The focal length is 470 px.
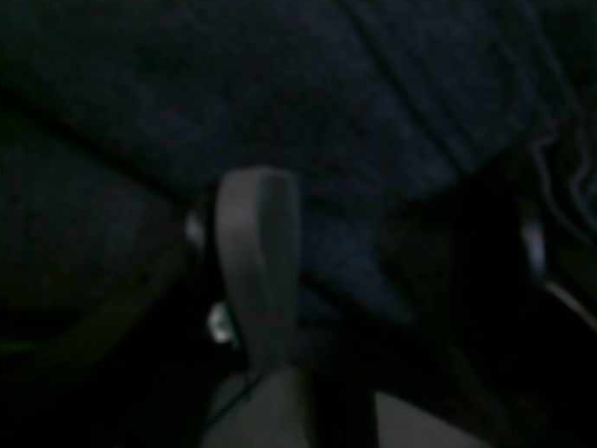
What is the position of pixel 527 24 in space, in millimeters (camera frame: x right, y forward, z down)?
(44, 85, -38)

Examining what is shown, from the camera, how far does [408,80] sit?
0.09 meters

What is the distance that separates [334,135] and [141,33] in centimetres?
4.4

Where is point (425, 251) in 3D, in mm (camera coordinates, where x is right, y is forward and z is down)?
(27, 95, 6)

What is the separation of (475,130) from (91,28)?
0.266 ft

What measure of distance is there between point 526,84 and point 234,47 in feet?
0.19

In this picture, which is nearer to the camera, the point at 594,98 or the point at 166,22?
the point at 594,98

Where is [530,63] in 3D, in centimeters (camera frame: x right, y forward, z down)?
(4.4, 8.5, -3.1)

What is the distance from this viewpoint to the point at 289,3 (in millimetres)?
95

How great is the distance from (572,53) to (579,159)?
21 mm

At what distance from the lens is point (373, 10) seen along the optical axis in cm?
9.2

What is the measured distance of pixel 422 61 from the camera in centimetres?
9.0

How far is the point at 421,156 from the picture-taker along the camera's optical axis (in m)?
0.09

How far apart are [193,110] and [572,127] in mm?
76

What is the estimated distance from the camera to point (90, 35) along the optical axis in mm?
107

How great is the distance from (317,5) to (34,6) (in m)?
0.06

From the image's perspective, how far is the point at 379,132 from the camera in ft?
0.31

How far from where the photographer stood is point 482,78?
8.8 centimetres

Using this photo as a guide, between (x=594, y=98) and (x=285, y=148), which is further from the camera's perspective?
(x=285, y=148)

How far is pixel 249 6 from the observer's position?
97 mm
